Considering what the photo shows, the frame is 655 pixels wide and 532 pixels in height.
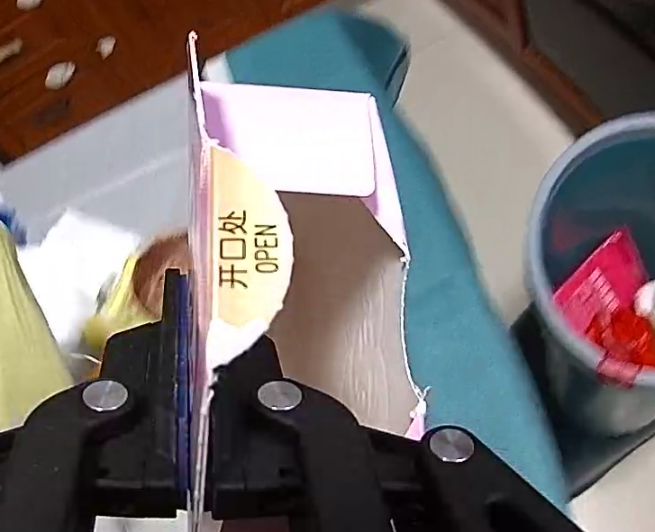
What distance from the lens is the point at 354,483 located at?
7.1 centimetres

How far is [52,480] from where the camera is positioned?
0.209ft

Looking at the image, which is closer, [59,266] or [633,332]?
[633,332]

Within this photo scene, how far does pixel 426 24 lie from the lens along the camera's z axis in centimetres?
124.5

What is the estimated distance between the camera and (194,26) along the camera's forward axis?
1231 mm

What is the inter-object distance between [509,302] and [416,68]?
598mm

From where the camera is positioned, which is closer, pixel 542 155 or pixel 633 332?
pixel 633 332

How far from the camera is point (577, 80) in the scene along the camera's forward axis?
2.741ft

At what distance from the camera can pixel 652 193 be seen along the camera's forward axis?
47.1 centimetres

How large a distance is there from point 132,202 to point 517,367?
37.8 centimetres

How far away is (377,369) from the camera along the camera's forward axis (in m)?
0.14

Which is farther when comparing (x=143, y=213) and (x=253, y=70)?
(x=253, y=70)

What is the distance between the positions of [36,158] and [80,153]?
0.08m

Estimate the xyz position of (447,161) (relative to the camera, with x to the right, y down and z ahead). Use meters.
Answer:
(0.233, -0.188, 1.035)

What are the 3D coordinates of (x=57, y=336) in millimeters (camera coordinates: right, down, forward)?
(-232, 70, 447)

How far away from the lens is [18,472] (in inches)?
2.49

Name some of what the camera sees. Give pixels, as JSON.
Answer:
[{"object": "opened pink snack box", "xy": [284, 145]}]

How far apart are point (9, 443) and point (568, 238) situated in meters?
0.52
